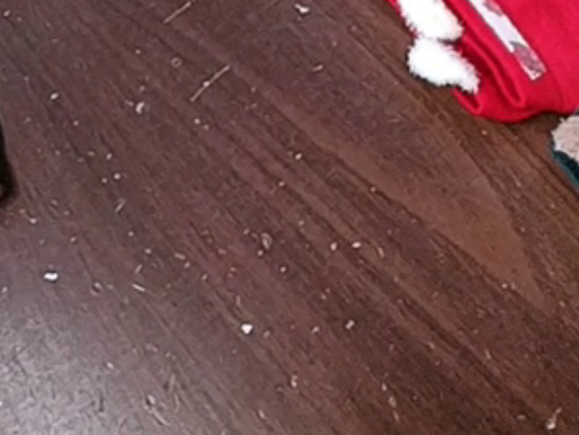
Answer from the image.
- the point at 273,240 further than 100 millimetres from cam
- yep
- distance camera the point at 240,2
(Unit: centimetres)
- Depth: 24 centimetres.
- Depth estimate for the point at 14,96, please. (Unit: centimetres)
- The camera is 25 centimetres from the point at 14,96.
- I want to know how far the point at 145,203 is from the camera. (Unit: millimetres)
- Its depth is about 220 millimetres.
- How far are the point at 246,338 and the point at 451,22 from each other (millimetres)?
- The distance is about 117 millimetres.
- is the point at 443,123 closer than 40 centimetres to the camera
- yep
